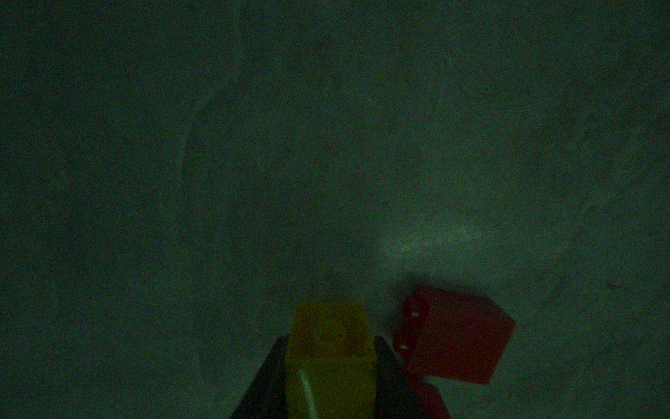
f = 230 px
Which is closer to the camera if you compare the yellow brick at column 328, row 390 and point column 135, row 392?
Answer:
the yellow brick at column 328, row 390
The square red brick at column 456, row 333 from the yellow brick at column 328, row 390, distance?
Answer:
5.8 cm
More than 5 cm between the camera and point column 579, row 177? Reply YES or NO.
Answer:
YES
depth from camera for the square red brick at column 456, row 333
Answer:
9.8 cm
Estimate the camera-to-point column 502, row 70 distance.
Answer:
8.7 cm
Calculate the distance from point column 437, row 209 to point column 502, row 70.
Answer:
5.3 cm
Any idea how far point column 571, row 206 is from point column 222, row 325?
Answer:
16.2 cm
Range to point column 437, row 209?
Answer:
9.9 cm
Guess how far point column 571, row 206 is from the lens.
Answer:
10.0 cm
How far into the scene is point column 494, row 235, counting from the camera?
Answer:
10.3 cm
